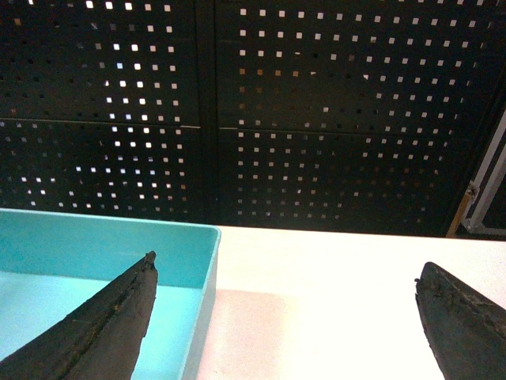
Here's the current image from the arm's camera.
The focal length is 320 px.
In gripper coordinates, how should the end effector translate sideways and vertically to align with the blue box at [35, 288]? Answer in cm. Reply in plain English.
The in-plane displacement from the gripper axis to the blue box at [35, 288] amounts to 29.6 cm to the left and 23.3 cm down.
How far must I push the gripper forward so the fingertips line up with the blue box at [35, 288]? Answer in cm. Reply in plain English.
Along the gripper's pointing direction, the blue box at [35, 288] lies ahead of the fingertips by 20.9 cm.
